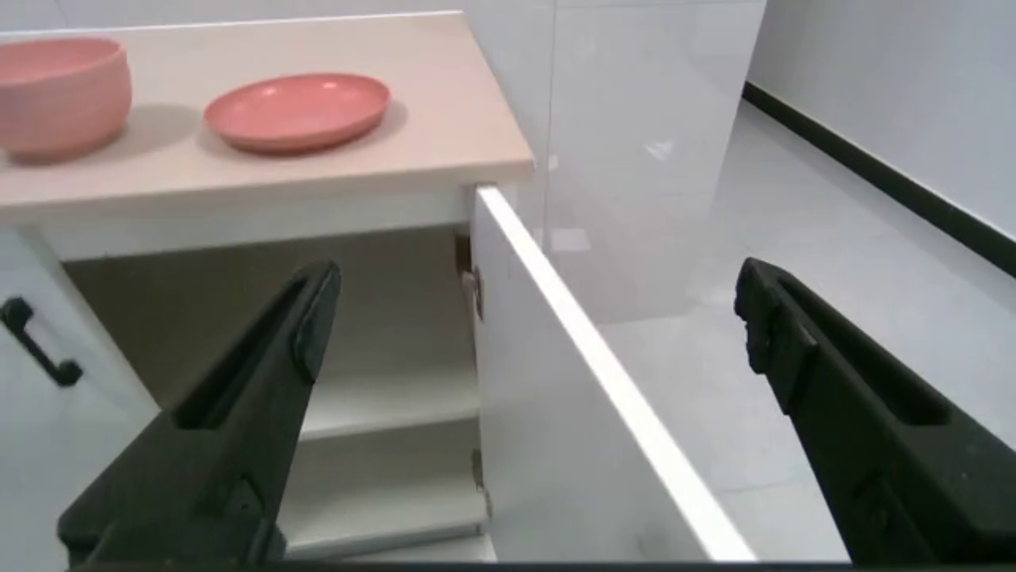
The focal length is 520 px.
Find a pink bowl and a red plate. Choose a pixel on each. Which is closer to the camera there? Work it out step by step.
Pink bowl: at (65, 77), depth ≈ 39.3 cm
Red plate: at (294, 113), depth ≈ 49.6 cm
Depths: 39.3 < 49.6
Closer to the camera: pink bowl
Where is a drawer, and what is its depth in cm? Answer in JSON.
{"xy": [556, 431], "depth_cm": 36.2}
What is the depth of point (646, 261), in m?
1.279
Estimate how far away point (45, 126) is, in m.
0.404
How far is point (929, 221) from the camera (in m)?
1.440
